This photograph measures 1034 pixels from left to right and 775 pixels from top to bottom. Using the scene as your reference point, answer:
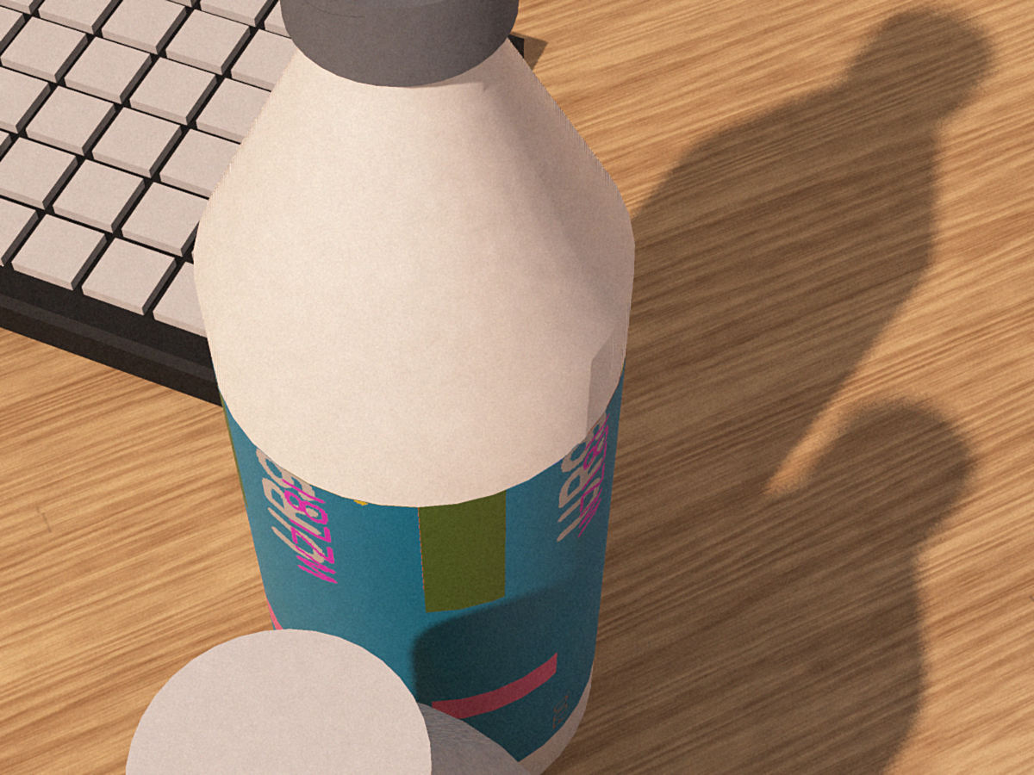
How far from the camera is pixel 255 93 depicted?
456mm

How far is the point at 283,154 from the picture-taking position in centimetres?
23.7

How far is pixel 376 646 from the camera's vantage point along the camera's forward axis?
12.06 inches

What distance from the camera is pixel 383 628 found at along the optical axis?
0.30 metres

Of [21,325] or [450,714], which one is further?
[21,325]

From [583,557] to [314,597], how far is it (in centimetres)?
4.7

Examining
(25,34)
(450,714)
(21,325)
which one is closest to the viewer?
(450,714)

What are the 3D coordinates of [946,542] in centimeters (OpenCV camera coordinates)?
(9.7, 3.5, 40.4)

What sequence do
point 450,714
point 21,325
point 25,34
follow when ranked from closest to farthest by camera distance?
point 450,714 → point 21,325 → point 25,34

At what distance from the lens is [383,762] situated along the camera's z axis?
0.578 feet

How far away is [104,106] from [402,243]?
0.24 m

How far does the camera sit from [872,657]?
38.8cm

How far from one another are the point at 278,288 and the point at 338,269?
0.01 metres

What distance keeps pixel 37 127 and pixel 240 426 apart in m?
0.21

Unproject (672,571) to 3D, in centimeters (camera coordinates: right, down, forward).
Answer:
(3.5, 4.1, 39.9)

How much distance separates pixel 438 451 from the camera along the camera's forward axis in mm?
253

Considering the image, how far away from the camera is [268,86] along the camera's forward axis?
0.46m

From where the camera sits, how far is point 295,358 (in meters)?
0.25

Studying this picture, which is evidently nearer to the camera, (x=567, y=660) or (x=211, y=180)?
(x=567, y=660)

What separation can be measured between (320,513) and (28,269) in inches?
7.09

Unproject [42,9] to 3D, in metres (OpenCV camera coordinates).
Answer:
(-0.125, -0.100, 0.472)

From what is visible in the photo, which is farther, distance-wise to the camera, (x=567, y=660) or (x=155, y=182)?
(x=155, y=182)

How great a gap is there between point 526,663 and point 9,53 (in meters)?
0.24
